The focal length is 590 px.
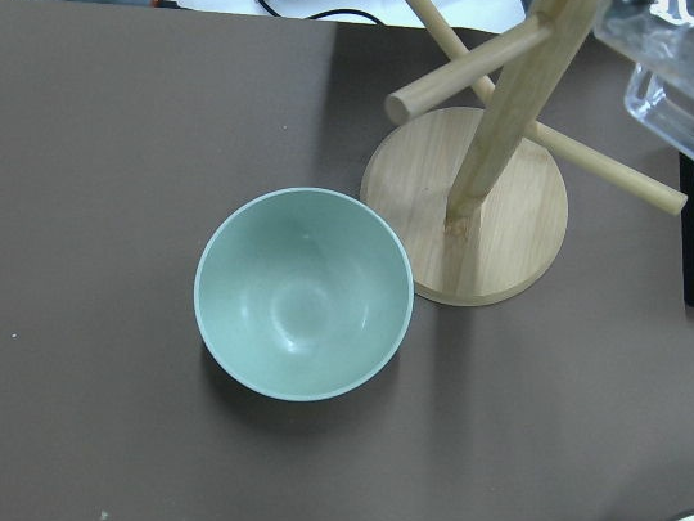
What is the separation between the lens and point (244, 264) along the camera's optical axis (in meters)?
0.40

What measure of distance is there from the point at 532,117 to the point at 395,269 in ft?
0.42

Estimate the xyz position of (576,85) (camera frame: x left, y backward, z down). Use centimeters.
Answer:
(-17.8, -46.5, -13.6)

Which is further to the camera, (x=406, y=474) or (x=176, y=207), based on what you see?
(x=176, y=207)

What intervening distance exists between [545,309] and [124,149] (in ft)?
1.09

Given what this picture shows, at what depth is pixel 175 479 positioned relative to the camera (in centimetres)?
38.8

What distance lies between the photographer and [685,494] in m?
0.39

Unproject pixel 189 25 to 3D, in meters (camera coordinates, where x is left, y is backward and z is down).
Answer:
(0.125, -0.479, -0.187)

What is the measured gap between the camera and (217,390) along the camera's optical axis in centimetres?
40.3

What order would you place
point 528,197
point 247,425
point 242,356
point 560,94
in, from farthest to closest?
point 560,94 → point 528,197 → point 247,425 → point 242,356

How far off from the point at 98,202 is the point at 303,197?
0.537 ft

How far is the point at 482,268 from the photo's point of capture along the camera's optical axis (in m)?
0.41

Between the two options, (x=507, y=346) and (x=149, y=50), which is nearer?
(x=507, y=346)

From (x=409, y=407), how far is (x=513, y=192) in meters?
0.17

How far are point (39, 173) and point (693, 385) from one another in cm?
49.2

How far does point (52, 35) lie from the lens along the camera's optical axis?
0.48 metres

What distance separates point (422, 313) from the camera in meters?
0.42

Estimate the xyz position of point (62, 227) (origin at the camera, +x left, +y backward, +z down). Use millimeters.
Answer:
(207, -434, -24)

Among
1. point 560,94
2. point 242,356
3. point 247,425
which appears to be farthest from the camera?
point 560,94

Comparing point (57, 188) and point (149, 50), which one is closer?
point (57, 188)

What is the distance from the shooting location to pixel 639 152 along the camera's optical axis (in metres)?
0.45

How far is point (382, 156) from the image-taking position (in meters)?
0.44

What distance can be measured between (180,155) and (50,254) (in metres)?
0.12
